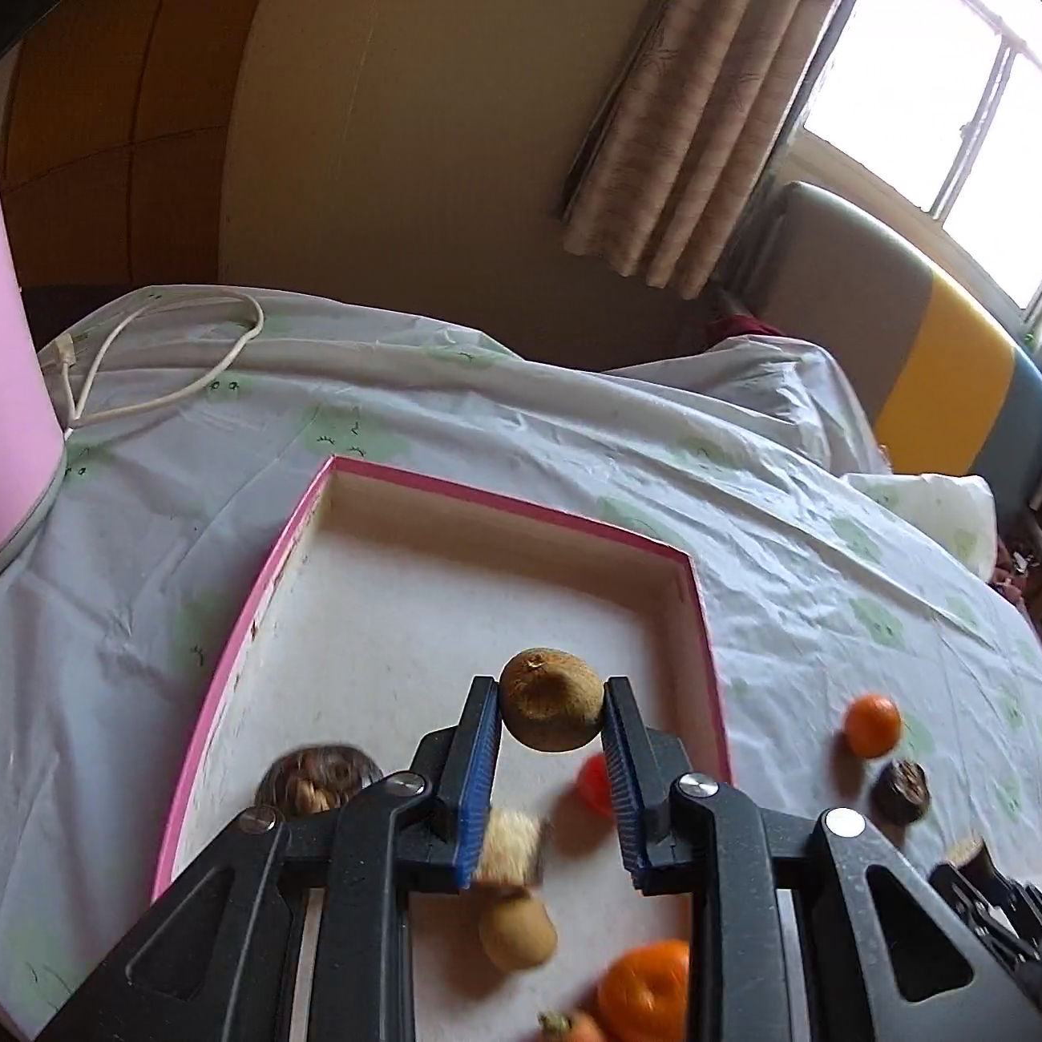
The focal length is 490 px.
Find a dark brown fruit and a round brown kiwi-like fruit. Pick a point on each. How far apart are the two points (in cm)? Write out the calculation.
Dark brown fruit: pixel (317, 782), depth: about 12.4 cm
Round brown kiwi-like fruit: pixel (553, 696), depth: about 10.7 cm
Difference across the image: about 7.8 cm
Depth difference = 12.4 - 10.7 = 1.7 cm
Distance = sqrt(difference across the image^2 + depth difference^2) = sqrt(7.8^2 + 1.7^2) = 8.0 cm
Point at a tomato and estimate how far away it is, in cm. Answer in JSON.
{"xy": [595, 788], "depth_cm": 16.2}
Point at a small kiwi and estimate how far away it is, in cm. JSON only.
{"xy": [518, 930], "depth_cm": 11.6}
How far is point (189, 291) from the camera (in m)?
0.312
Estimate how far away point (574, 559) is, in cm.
24.2
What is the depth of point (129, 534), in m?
0.177
